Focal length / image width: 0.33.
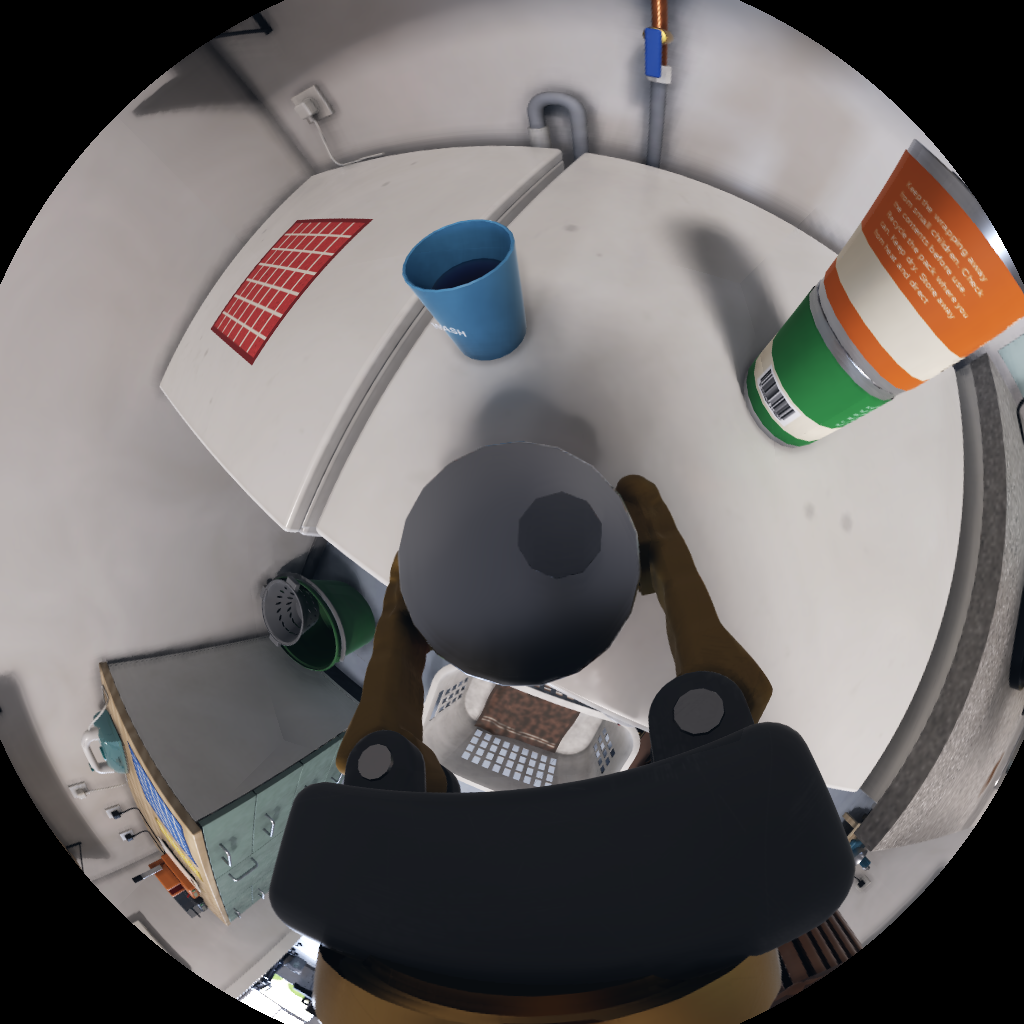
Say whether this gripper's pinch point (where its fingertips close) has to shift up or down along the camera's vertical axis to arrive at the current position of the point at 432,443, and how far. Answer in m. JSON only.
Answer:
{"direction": "up", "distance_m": 0.061}

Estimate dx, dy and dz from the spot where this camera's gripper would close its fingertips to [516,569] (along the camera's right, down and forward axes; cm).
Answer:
(-0.4, 0.4, -4.2)

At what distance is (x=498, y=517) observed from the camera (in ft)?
0.314

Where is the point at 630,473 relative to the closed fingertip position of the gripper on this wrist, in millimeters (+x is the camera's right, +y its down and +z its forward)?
(70, -37, 69)

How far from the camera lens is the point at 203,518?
642 mm

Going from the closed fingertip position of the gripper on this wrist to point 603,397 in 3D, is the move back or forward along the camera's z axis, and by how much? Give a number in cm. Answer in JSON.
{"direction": "forward", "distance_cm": 7.7}

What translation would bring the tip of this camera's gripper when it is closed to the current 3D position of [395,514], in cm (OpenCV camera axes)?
(-8.8, -1.1, 9.5)

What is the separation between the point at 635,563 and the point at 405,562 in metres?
0.068

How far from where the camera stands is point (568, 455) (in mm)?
94

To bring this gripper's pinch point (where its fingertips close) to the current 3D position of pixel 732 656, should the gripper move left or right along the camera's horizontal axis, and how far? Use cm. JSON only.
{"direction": "right", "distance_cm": 3.8}

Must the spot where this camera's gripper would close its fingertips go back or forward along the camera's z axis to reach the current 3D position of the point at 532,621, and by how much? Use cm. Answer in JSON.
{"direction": "back", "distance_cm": 4.5}

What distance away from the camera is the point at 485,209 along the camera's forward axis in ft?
0.843

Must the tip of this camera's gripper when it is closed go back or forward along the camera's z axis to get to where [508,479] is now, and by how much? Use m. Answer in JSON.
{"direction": "back", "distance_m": 0.039}

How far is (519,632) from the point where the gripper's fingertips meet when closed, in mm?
49

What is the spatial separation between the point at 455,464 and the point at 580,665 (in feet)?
0.227

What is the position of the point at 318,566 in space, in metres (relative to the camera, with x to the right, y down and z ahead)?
(-0.786, 0.221, 1.206)

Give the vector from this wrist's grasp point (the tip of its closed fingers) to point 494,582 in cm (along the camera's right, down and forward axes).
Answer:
(-1.0, 0.7, -4.1)

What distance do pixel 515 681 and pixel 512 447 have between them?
0.068 metres

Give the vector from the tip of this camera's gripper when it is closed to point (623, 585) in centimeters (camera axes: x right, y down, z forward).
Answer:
(2.5, 0.8, -4.8)

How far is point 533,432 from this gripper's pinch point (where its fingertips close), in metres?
0.106
